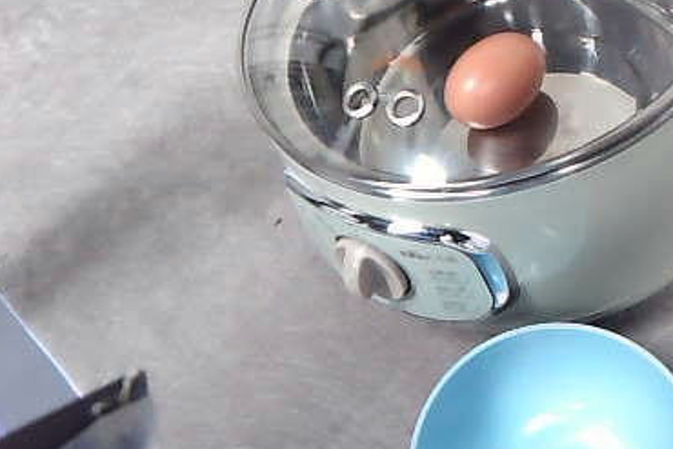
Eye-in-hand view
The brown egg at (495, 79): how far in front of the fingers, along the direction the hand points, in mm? around 298 mm
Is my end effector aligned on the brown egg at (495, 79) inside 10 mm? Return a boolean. false
